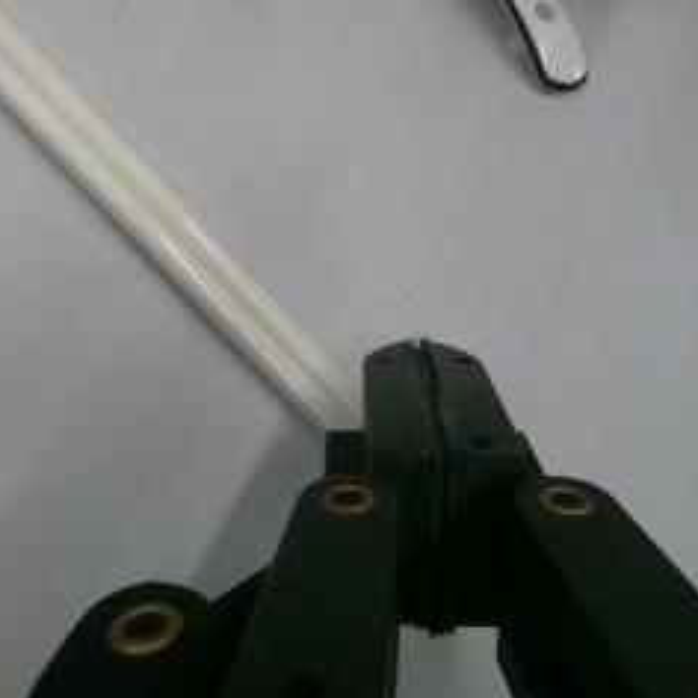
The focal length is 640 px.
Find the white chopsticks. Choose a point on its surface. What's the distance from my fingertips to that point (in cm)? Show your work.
Where the fingertips would meet: at (415, 397), depth ≈ 11.4 cm
White chopsticks: at (134, 199), depth ≈ 13.7 cm
Ahead = object depth - fingertip depth = 13.7 - 11.4 = 2.3 cm
Right of the fingertips ≈ -5.8 cm
Down from the fingertips ≈ -4.1 cm
Straight-line distance = sqrt(ahead^2 + right^2 + down^2) = sqrt(2.3^2 + (-5.8)^2 + (-4.1)^2) = 7.5 cm
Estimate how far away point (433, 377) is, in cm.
9.6
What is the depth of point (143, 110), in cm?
14.9
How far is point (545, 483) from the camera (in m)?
0.074
